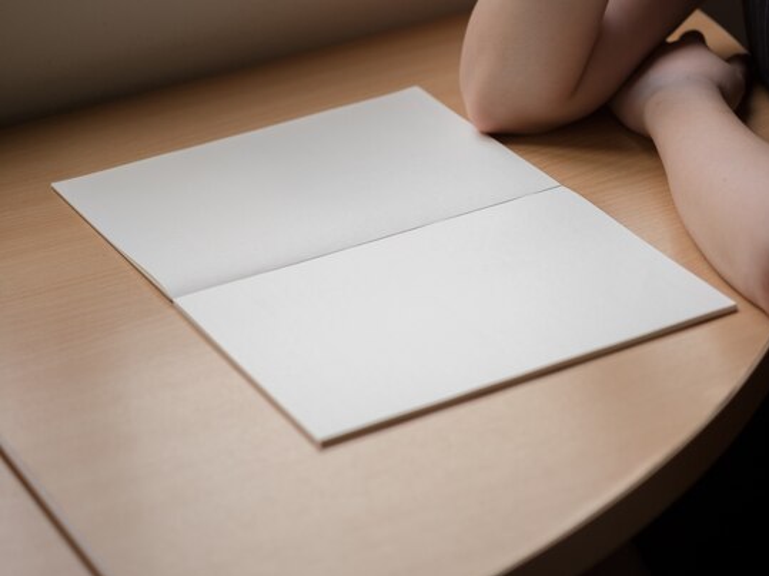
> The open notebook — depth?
Around 1237 millimeters.
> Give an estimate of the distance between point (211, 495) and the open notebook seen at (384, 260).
Around 250 millimeters.
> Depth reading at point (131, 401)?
Around 1119 millimeters.
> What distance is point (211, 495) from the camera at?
Around 1046 millimeters.
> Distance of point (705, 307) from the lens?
Around 1171 millimeters.
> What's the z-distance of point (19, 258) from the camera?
Around 1276 millimeters.
